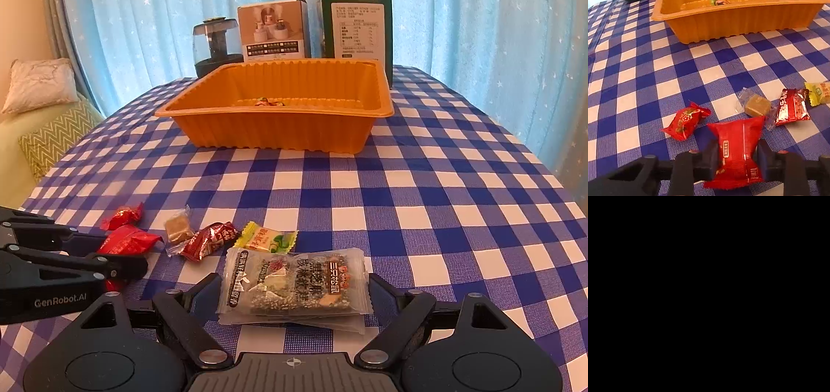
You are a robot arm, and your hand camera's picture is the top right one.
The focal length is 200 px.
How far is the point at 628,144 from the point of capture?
0.194 m

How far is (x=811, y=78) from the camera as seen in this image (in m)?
0.217

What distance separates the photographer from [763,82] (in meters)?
0.222

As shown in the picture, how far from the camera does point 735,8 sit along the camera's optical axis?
0.242 m

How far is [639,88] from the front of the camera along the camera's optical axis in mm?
249

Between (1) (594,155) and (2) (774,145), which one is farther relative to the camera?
(1) (594,155)

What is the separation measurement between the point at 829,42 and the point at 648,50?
280 mm

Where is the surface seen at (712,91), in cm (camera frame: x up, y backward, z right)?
(0.7, -22.6, 0.4)

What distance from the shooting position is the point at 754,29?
0.941ft

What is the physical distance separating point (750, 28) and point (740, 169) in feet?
0.724

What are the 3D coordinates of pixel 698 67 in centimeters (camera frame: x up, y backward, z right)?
(4.0, -25.7, -1.4)

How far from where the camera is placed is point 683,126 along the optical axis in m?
0.177

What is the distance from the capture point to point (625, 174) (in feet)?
0.269

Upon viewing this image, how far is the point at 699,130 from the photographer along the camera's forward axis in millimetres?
194

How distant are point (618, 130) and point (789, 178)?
191 mm

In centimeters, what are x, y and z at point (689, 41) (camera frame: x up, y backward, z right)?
(8.3, -29.1, -3.1)

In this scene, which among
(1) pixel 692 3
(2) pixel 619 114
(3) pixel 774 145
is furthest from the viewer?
(1) pixel 692 3

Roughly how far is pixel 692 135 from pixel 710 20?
0.508 feet

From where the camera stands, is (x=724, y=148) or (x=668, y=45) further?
(x=668, y=45)

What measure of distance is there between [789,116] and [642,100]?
0.540 ft

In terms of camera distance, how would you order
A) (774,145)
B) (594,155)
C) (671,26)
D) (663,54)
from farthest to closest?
(663,54)
(671,26)
(594,155)
(774,145)

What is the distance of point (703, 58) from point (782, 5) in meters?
0.132

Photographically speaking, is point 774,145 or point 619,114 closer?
point 774,145
